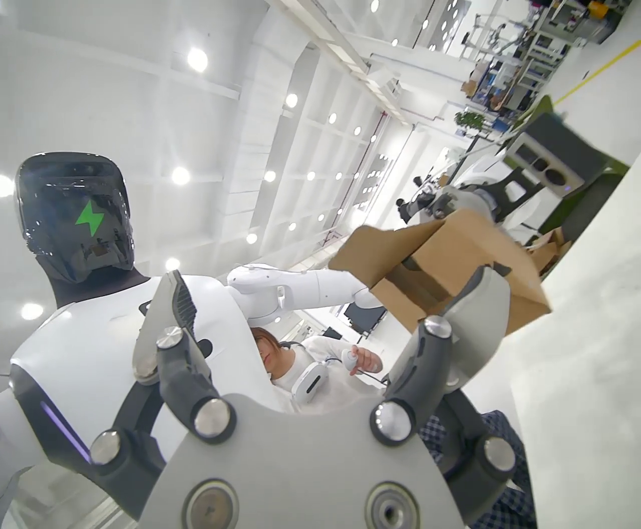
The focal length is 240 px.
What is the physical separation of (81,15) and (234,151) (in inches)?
91.64

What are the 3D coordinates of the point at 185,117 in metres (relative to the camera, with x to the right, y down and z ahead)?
(-1.876, -2.004, 3.423)

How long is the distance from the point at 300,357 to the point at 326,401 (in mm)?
183

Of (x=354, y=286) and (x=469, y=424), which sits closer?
(x=469, y=424)

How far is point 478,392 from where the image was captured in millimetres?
1419

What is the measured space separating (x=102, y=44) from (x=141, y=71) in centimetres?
45.9

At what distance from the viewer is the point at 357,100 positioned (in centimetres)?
555.0

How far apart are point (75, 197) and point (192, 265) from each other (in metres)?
4.797

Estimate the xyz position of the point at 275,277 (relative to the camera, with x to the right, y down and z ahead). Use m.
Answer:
(-0.083, 0.051, 0.520)

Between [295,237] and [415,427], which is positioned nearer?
[415,427]

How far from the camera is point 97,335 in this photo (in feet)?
0.844

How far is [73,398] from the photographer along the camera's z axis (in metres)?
0.221

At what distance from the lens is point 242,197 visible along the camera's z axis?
14.872ft

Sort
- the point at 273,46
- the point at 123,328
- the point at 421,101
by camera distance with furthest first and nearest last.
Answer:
the point at 421,101, the point at 273,46, the point at 123,328

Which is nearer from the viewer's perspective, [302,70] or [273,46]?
[273,46]

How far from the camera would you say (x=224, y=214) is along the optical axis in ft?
14.565

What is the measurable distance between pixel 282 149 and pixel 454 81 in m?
3.439

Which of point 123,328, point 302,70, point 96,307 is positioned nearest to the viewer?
point 123,328

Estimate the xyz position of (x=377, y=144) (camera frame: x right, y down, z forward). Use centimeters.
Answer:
(177.8, -303.7, 652.3)

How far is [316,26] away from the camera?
11.463 feet

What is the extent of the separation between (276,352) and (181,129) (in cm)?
385.4

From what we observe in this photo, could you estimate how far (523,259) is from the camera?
16.7 centimetres

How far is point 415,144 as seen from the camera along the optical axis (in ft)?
19.127
